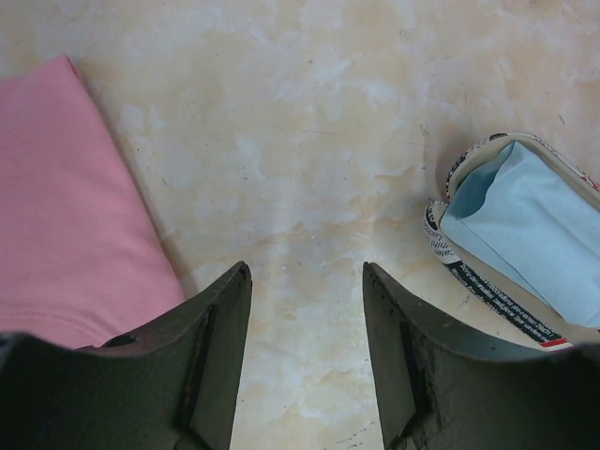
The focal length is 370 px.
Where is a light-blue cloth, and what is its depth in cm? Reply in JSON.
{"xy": [513, 213], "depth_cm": 22.3}
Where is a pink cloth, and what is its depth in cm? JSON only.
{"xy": [86, 272], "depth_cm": 18.1}
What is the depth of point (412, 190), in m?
0.231
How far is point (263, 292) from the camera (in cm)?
21.5
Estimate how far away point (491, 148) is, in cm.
21.0
